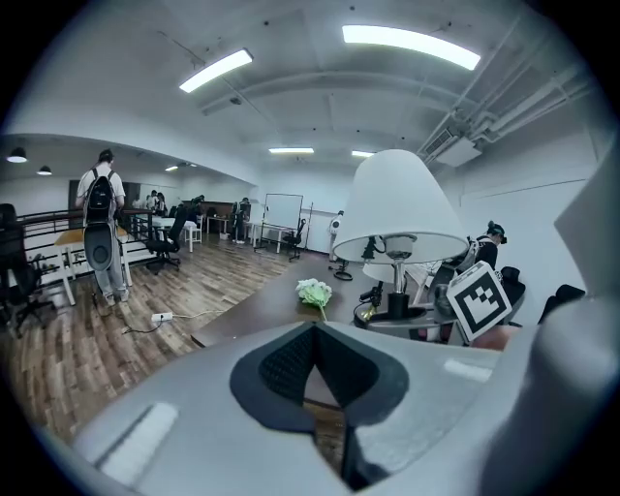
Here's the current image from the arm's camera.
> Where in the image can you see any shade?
<403, 208>
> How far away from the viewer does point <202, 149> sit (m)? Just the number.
2.59
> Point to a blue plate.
not in frame
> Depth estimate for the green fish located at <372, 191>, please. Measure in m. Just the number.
no green fish visible
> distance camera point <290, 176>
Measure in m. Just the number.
4.42
